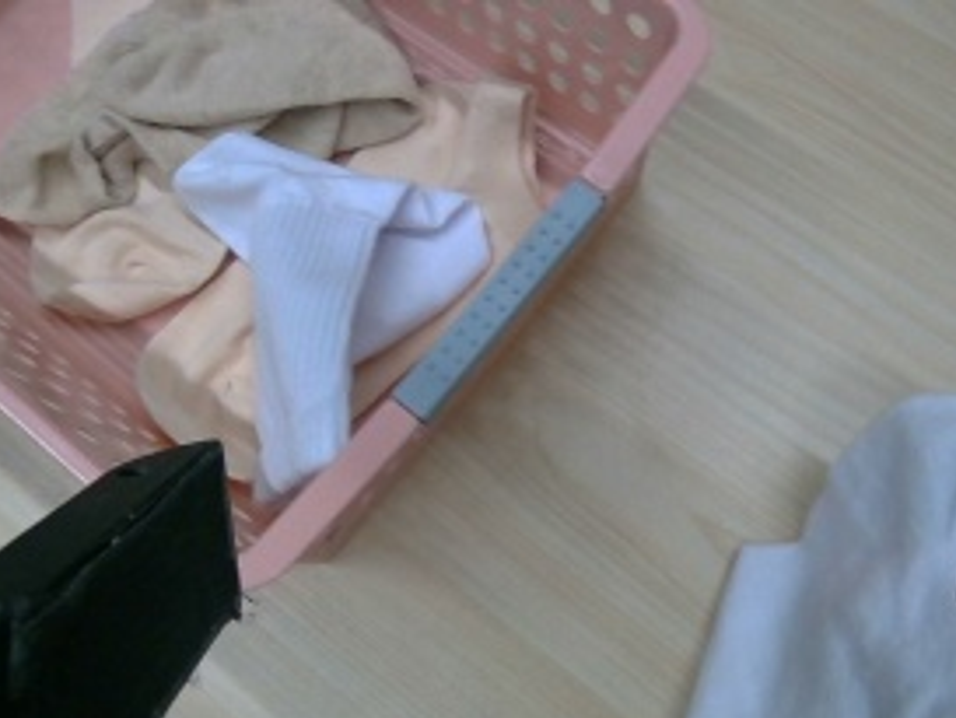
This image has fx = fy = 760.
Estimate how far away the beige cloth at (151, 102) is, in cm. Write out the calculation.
True size ≈ 15.9 cm
Opposite edges: (8, 140), (391, 39)
Size in the image = √((391 - 8)² + (140 - 39)²) = 396 px
Distance from the camera = focal length × true size / size in the image = 760 × 15.9 / 396 = 30.5 cm
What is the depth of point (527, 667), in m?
0.26
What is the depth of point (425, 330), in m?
0.28
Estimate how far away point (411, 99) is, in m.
0.29
